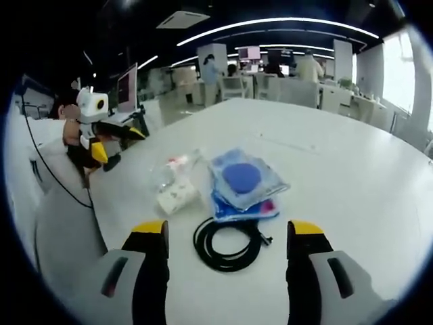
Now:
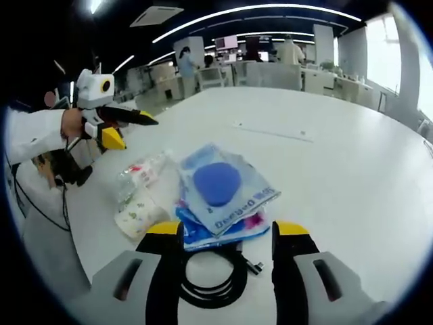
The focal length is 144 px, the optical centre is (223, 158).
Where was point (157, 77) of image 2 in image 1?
[179, 80]
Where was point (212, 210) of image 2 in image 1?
[238, 196]
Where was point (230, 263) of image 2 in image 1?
[248, 235]
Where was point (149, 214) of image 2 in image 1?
[187, 195]
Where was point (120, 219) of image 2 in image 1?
[162, 198]
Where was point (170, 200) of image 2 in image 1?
[202, 188]
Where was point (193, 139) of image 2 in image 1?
[220, 143]
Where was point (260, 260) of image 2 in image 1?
[270, 235]
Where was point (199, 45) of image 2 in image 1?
[223, 52]
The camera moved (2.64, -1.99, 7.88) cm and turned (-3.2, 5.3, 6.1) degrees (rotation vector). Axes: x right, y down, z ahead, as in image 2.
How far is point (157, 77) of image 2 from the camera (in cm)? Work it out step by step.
In image 1: (179, 80)
Lens distortion: too large to triangulate
Depth by eye ≈ 438.3 cm
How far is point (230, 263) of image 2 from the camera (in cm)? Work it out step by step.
In image 1: (248, 235)
Lens distortion: too large to triangulate
Depth by eye ≈ 15.5 cm
